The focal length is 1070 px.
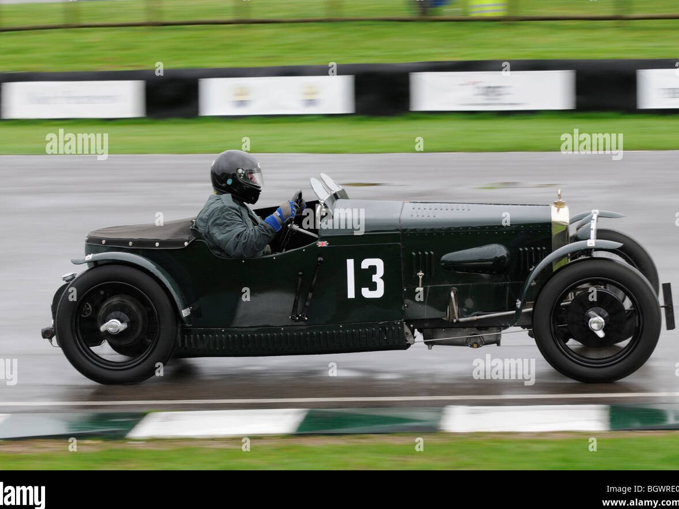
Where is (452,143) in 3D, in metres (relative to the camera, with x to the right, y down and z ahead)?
(1.64, -1.61, 15.59)

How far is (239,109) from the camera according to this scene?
17428 millimetres

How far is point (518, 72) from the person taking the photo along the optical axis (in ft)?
54.4

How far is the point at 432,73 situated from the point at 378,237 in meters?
10.7

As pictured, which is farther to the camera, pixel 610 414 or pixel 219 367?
pixel 219 367

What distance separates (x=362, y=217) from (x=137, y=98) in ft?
39.0

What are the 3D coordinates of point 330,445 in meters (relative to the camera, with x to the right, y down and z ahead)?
(-0.05, 1.03, 5.83)

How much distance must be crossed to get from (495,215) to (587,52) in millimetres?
14245

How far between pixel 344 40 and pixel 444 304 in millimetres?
15524

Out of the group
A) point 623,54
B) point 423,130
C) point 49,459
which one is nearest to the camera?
point 49,459

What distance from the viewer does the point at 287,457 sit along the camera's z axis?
5.66 metres

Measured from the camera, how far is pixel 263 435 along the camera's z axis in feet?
19.8

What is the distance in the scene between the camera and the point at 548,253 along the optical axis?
667cm

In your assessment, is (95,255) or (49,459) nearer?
(49,459)

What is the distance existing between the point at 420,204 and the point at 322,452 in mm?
1914

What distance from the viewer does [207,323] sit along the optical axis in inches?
266

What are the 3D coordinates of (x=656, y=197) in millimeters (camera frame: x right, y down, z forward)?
(3605, -651, 12235)

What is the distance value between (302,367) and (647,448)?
8.45 ft

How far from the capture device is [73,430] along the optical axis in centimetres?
623

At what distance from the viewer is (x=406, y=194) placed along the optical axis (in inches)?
498

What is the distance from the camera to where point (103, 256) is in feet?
22.2

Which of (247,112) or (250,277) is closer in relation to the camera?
(250,277)

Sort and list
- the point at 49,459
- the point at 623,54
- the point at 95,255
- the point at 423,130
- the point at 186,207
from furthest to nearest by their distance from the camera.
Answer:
the point at 623,54
the point at 423,130
the point at 186,207
the point at 95,255
the point at 49,459
